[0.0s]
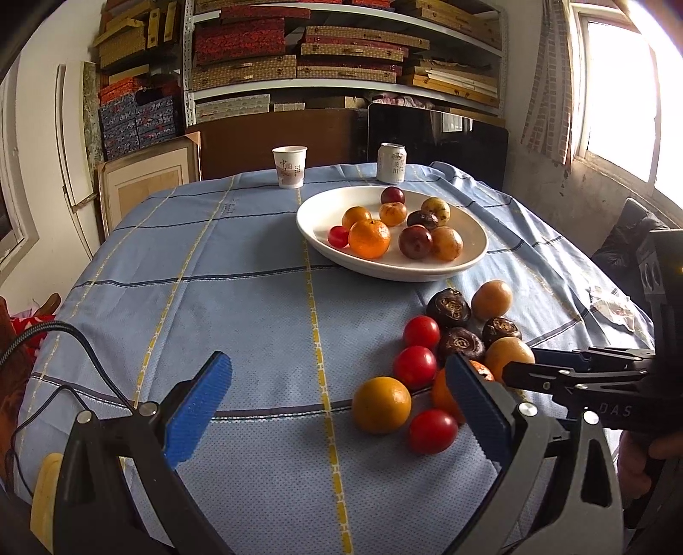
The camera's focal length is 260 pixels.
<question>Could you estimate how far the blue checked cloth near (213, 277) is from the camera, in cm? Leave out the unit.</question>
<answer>27.8</answer>
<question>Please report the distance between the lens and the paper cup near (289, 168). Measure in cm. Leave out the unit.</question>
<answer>49.2</answer>
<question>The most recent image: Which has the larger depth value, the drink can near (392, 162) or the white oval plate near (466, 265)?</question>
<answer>drink can</answer>
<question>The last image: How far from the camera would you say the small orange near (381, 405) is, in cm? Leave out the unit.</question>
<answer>14.1</answer>
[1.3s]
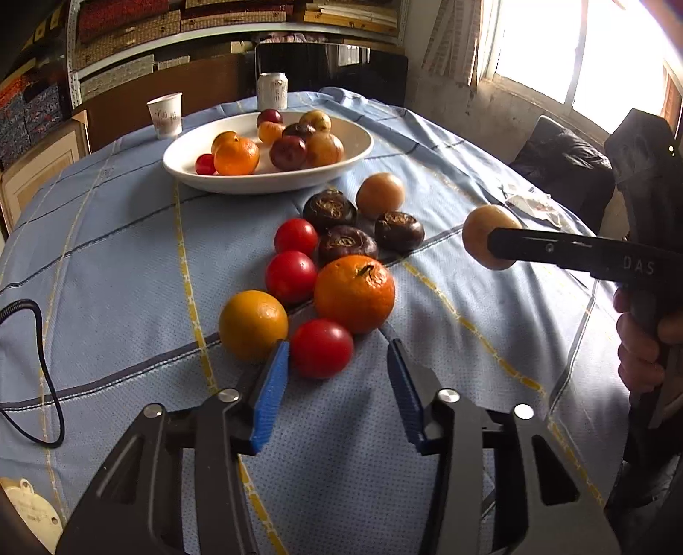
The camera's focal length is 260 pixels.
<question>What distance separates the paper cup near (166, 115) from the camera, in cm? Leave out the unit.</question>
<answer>33.5</answer>
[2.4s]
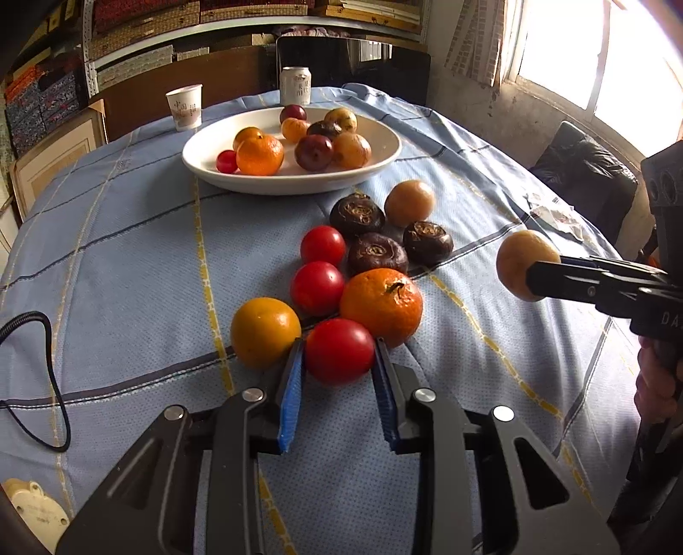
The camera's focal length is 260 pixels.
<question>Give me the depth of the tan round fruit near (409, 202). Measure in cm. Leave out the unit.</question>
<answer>19.6</answer>
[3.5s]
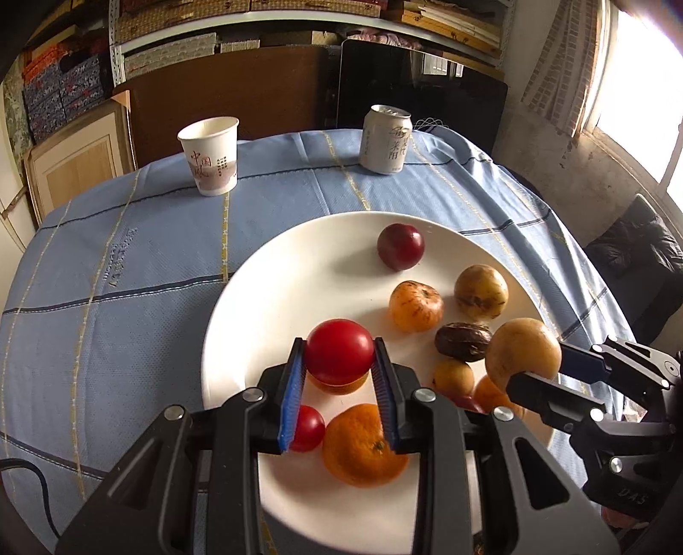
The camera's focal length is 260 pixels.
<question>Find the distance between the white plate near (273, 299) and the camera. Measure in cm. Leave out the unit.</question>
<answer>18.2</answer>
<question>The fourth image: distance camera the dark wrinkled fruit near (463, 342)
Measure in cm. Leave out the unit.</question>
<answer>15.3</answer>
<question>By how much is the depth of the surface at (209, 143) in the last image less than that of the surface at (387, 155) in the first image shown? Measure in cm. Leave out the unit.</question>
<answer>29.5</answer>
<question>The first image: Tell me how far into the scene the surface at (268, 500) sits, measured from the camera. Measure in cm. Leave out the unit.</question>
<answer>11.1</answer>
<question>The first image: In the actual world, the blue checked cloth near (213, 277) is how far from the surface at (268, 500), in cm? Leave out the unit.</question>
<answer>23.7</answer>
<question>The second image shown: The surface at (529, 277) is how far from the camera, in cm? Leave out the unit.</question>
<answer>19.6</answer>
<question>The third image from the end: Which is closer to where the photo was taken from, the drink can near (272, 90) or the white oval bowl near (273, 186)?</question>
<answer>white oval bowl</answer>
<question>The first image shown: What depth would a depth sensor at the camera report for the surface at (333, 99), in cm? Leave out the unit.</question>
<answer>116.9</answer>
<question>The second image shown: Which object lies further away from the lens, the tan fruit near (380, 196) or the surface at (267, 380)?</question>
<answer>tan fruit near (380, 196)</answer>
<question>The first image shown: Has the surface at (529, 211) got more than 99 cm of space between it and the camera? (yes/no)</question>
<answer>No.</answer>
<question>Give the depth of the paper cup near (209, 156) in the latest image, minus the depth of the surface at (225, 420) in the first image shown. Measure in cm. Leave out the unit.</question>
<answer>8.6</answer>
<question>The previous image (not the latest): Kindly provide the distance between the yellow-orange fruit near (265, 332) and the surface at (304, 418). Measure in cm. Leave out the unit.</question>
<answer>4.9</answer>
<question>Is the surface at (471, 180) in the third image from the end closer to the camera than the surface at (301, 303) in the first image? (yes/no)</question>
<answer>No.</answer>
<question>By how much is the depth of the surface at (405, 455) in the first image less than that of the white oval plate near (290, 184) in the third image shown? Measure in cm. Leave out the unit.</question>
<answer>5.7</answer>
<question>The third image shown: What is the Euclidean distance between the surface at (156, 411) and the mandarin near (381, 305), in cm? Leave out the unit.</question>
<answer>13.9</answer>
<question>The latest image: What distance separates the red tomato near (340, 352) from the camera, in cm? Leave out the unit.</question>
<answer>10.4</answer>
